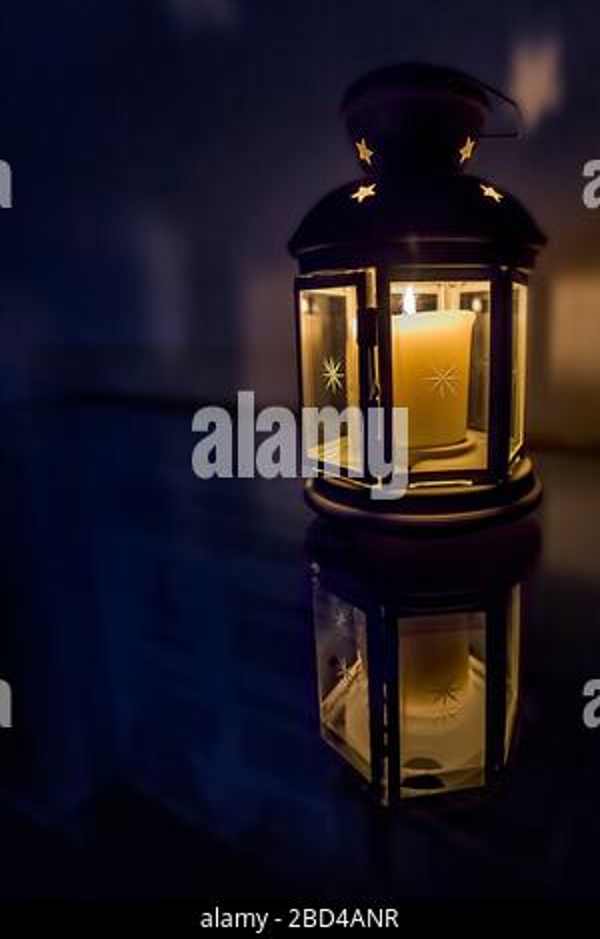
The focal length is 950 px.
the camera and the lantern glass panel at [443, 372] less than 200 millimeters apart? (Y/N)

N

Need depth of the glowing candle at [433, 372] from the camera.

roughly 444 millimeters

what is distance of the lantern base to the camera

roughly 434 millimeters

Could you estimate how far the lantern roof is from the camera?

roughly 425 millimeters

